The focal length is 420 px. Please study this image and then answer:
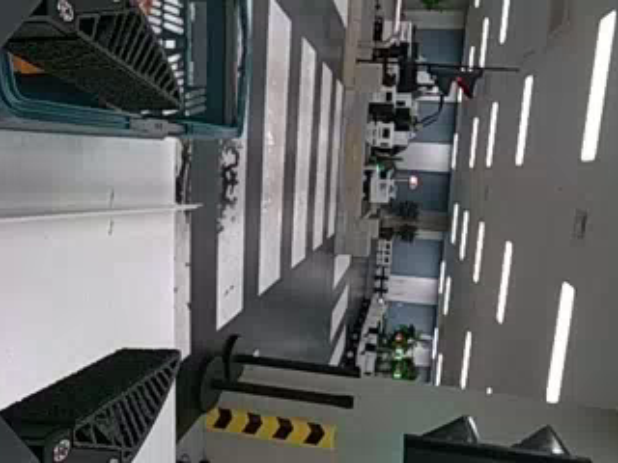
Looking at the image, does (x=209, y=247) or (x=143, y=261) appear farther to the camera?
(x=209, y=247)

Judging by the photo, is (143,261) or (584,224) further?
(584,224)

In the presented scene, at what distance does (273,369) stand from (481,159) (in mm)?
7602

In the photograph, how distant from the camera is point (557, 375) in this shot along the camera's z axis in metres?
3.87

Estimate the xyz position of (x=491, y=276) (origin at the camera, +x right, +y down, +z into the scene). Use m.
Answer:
(3.183, 0.793, 7.092)

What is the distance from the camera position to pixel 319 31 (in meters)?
4.54

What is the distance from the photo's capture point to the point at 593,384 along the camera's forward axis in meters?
3.15

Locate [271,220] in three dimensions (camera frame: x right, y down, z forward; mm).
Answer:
(-306, -89, 3515)

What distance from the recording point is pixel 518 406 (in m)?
2.77

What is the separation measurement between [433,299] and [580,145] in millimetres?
10998

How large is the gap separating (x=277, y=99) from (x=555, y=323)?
346.6 cm

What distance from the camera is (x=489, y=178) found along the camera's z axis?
26.092 ft

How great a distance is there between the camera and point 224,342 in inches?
110.10

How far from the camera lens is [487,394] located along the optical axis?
2926 millimetres

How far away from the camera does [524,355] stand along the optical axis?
491.6 centimetres

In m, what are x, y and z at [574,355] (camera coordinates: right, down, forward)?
(2.369, 1.115, 3.561)

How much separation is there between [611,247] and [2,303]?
374.8cm

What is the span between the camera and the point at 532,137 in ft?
17.86

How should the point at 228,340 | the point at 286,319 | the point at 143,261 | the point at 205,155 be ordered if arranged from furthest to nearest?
the point at 286,319
the point at 228,340
the point at 205,155
the point at 143,261

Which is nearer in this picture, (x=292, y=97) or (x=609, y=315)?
(x=609, y=315)

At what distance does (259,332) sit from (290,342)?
3.642 ft

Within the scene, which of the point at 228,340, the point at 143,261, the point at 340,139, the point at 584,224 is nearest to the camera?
the point at 143,261

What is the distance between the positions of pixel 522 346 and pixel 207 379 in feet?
13.77
